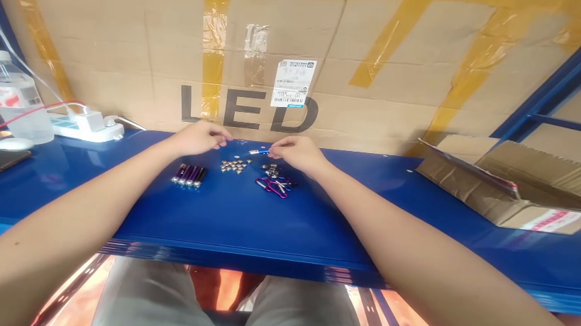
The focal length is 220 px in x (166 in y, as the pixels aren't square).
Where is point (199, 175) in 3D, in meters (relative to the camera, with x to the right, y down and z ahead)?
(-0.153, 0.030, 0.358)

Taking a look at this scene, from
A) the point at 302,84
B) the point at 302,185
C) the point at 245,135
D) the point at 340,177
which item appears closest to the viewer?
the point at 340,177

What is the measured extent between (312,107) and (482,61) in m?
0.308

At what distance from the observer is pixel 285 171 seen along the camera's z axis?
448mm

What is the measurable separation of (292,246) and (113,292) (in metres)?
0.393

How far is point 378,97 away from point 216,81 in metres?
0.363

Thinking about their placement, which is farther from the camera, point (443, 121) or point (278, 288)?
point (443, 121)

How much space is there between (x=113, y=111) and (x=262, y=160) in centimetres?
42.4

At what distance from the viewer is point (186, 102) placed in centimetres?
49.6

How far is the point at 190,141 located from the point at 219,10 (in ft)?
1.101

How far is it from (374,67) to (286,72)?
0.170m

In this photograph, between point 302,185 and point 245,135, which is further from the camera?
point 245,135

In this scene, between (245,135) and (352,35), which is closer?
(352,35)

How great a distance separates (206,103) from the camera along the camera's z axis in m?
0.503

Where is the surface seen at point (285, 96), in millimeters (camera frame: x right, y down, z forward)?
(-11, -201, 519)

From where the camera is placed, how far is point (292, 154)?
0.400 meters

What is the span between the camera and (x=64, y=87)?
40.7 cm

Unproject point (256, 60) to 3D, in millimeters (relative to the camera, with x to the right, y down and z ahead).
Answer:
(-68, -282, 451)

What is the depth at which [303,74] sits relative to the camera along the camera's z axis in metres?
0.487

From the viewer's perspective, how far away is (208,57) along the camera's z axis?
1.420 feet

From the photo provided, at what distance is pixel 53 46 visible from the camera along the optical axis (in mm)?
347

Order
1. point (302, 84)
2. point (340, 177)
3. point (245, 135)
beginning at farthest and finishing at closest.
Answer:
point (245, 135)
point (302, 84)
point (340, 177)

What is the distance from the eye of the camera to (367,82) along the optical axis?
52.4 cm
